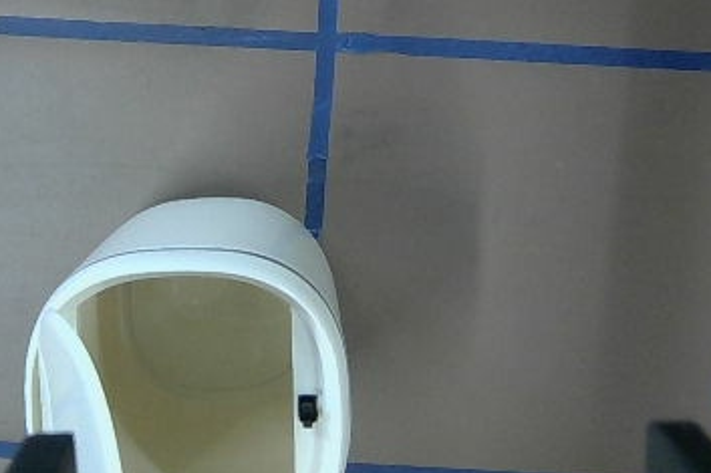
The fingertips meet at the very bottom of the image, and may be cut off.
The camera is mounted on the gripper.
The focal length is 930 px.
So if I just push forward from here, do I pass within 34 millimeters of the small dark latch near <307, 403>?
no

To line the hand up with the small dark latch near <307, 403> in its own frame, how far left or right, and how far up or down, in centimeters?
0.5 centimeters left; 7.6 centimeters down

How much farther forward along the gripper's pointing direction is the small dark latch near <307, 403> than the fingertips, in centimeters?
20.2 centimeters

